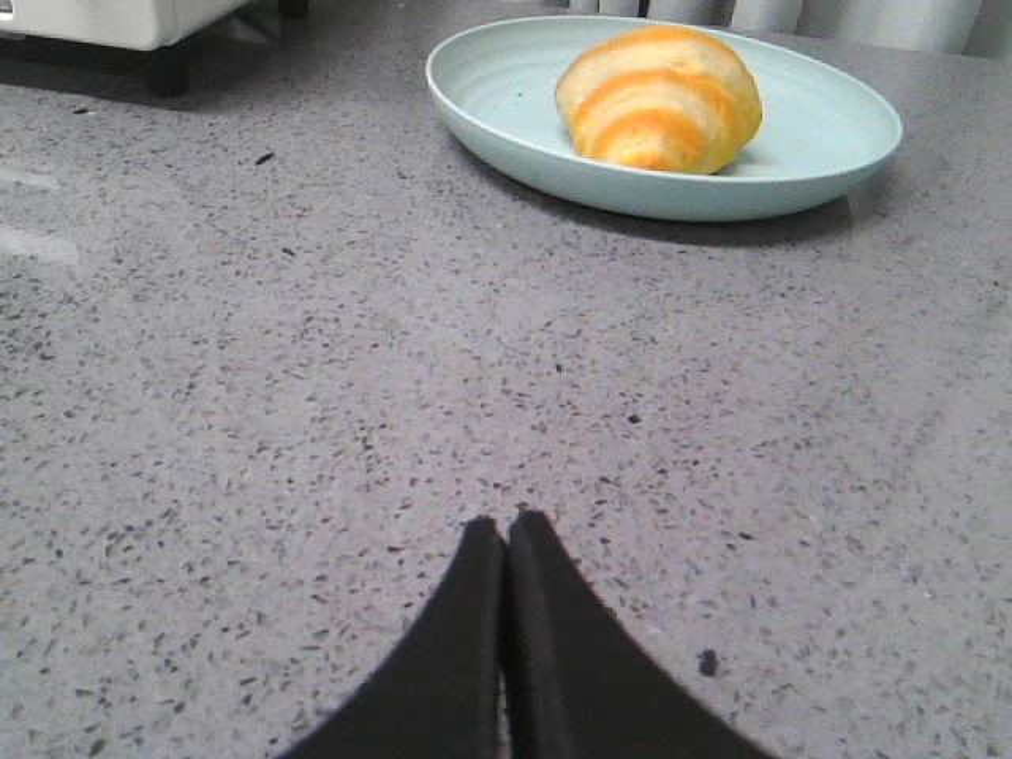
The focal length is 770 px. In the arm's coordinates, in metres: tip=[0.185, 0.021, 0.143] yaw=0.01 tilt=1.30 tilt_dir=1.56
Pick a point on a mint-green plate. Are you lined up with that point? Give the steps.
Mint-green plate: pixel (508, 119)
Where the gripper would land, going straight down: (506, 713)
Error right in the image ≈ 0.006 m
Error up in the image ≈ 0.281 m
Image right, in the arm's axes = (cos(yaw), sin(yaw)) = (cos(0.01), sin(0.01)) = (1.000, 0.010)
Image up, in the arm's axes = (-sin(yaw), cos(yaw)) = (-0.010, 1.000)
Move = error right × image right + error up × image up = 0.006 × (1.000, 0.010) + 0.281 × (-0.010, 1.000) = (0.003, 0.281) m
New position = tip + move = (0.185, 0.021) + (0.003, 0.281) = (0.188, 0.302) m
Length of the move = √(0.003² + 0.281²) = 0.281 m
Lined up (within 0.02 m)? 0.281 ≥ 0.02, so no
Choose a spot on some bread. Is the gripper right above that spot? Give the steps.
Bread: pixel (660, 98)
Where the gripper would land, going straight down: (506, 713)
Error right in the image ≈ 0.060 m
Error up in the image ≈ 0.216 m
Image right, in the arm's axes = (cos(yaw), sin(yaw)) = (cos(0.01), sin(0.01)) = (1.000, 0.010)
Image up, in the arm's axes = (-sin(yaw), cos(yaw)) = (-0.010, 1.000)
Move = error right × image right + error up × image up = 0.060 × (1.000, 0.010) + 0.216 × (-0.010, 1.000) = (0.058, 0.217) m
New position = tip + move = (0.185, 0.021) + (0.058, 0.217) = (0.243, 0.238) m
Length of the move = √(0.058² + 0.217²) = 0.225 m
Lined up (within 0.02 m)? 0.225 ≥ 0.02, so no
